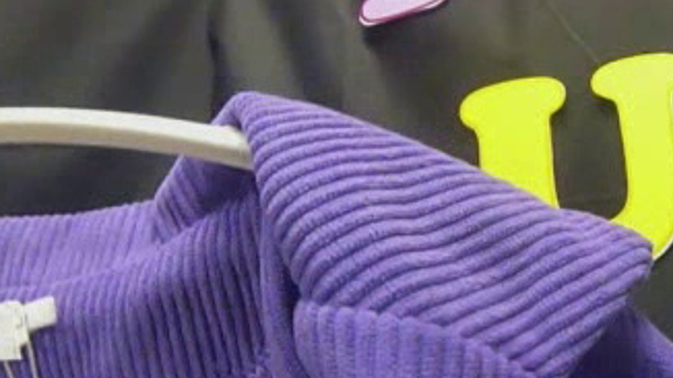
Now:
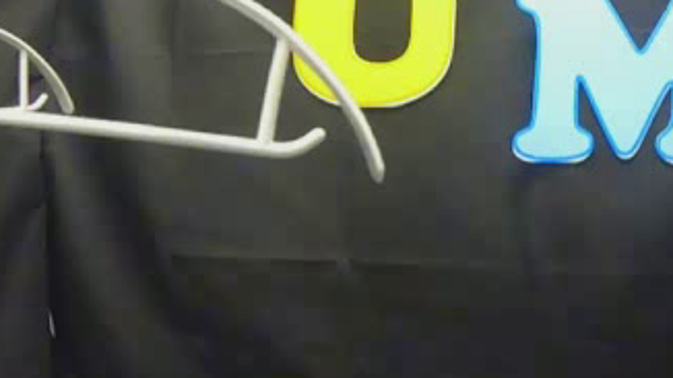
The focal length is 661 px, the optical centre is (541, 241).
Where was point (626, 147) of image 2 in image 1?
out of view
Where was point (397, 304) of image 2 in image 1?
out of view
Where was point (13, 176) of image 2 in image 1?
hidden
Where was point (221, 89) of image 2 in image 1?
hidden
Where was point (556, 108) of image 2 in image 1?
out of view
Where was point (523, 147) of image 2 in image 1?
out of view
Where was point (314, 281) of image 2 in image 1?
out of view
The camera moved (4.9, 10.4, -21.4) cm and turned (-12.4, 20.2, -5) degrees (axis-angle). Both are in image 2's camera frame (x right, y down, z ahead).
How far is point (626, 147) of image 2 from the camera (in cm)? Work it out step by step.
Same point in image 1: out of view, so can't triangulate
Estimated depth ≈ 97.0 cm
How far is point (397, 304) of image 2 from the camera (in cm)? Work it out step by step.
Same point in image 1: out of view, so can't triangulate
Estimated depth ≈ 101.7 cm
